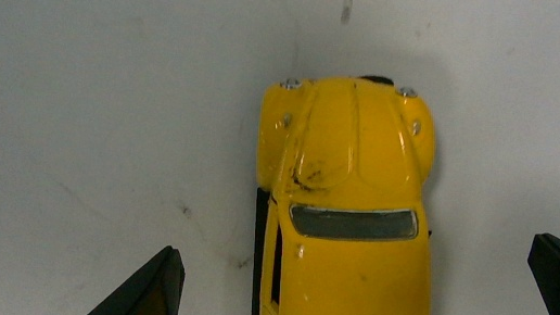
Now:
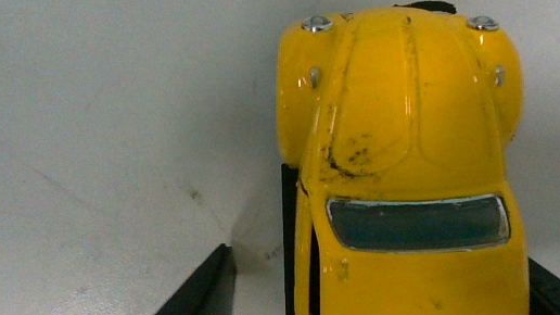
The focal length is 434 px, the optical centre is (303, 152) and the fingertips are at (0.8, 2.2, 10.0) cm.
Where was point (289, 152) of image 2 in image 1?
[264, 177]
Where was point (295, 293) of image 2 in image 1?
[261, 286]
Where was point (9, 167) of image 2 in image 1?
[37, 179]
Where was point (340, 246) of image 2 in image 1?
[297, 235]
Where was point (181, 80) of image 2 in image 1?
[184, 121]
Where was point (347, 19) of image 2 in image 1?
[313, 82]
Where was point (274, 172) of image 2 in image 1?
[250, 195]
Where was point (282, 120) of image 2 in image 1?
[261, 152]
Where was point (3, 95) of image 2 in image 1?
[43, 121]
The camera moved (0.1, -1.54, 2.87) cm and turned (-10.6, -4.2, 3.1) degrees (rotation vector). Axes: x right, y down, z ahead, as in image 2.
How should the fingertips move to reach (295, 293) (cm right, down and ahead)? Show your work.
In image 1: (261, 286)
Lens distortion: small
With the camera's turn undone = (261, 286) rotated by (10.6, 4.2, -3.1) degrees = (299, 203)
Parallax in y = 203 − 293 = -90 px
Pixels from centre = 203 − 152 = 51 px
Depth = (focal length × move down − pixels from centre × move ahead) / parallax = (434 × (-1.54) − 51 × 2.87) / (-90) = (-668.36 − 146.37) / (-90) = -814.73 / (-90) = 9.1 cm
Right of the camera = (x − centre x) × depth / focal length = (295 − 303) × 9.1 / 434 = -0.2 cm
Down from the camera = (y − centre y) × depth / focal length = (293 − 152) × 9.1 / 434 = 3.0 cm
Offset = (right, down, depth) − fingertips = (-0.2, 3.0, 9.1) − (0.8, 2.2, 10.0) = (-1.0, 0.8, -0.9) cm
Would the fingertips close on that exact spot? yes
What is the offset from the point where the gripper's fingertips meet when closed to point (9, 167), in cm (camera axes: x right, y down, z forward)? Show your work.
In image 1: (37, 179)
Lens distortion: small
With the camera's turn undone = (37, 179) rotated by (10.6, 4.2, -3.1) degrees = (78, 112)
Parallax in x = 78 − 9 = 69 px
Pixels from centre = 78 − 303 = -225 px
Depth = (focal length × move right − pixels from centre × move ahead) / parallax = (434 × 0.1 − (-225) × 2.87) / 69 = (43.4 − (-645.75)) / 69 = 689.15 / 69 = 10.0 cm
Right of the camera = (x − centre x) × depth / focal length = (9 − 303) × 10.0 / 434 = -6.8 cm
Down from the camera = (y − centre y) × depth / focal length = (167 − 152) × 10.0 / 434 = 0.3 cm
Offset = (right, down, depth) − fingertips = (-6.8, 0.3, 10.0) − (0.8, 2.2, 10.0) = (-7.6, -1.9, 0.0) cm
Would the fingertips close on that exact spot? no
